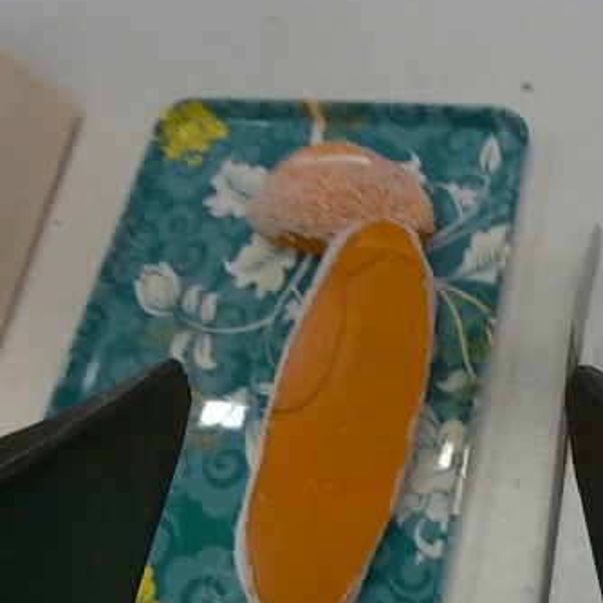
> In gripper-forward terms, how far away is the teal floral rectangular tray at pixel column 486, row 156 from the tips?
26.2 cm
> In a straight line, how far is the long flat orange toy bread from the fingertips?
19.9 cm
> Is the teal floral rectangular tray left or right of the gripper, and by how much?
right 5.4 cm
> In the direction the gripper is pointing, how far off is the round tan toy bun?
21.0 cm
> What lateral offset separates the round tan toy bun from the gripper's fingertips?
left 2.7 cm
